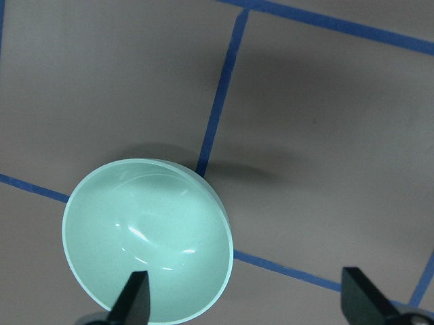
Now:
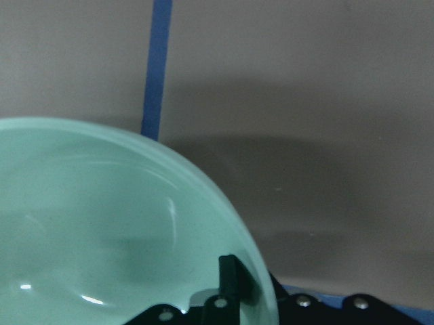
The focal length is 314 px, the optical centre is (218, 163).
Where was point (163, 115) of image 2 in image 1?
[209, 160]
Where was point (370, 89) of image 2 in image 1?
[320, 164]
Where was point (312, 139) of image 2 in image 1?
[286, 185]
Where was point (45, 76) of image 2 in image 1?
[148, 129]
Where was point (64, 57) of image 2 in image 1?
[160, 122]
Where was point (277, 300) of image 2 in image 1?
on the gripper
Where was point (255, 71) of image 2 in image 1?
[261, 146]
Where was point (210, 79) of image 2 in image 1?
[236, 146]
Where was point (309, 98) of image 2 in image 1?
[287, 164]
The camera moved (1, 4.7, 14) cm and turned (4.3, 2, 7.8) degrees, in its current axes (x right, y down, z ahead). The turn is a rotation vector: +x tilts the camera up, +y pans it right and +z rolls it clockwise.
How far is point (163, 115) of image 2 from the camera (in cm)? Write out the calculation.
Match in image 1: (209, 160)
Lens distortion: small
Corrected for the turn = (209, 160) rotated by (-4.3, -2, -7.8) degrees = (199, 186)
Shift in y = 186 - 115 = 71 px
Pixels from centre = 186 - 163 = 23 px
Depth = (focal length * move down - pixels from centre * move ahead) / shift = (314 * 4.7 - 23 * 14) / 71 = (1475.8 - 322) / 71 = 1153.8 / 71 = 16.3 cm
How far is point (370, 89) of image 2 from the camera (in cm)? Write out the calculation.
Match in image 1: (320, 164)
Lens distortion: small
Corrected for the turn = (320, 164) rotated by (-4.3, -2, -7.8) degrees = (309, 174)
Shift in y = 174 - 89 = 85 px
Pixels from centre = 174 - 163 = 11 px
Depth = (focal length * move down - pixels from centre * move ahead) / shift = (314 * 4.7 - 11 * 14) / 85 = (1475.8 - 154) / 85 = 1321.8 / 85 = 15.6 cm
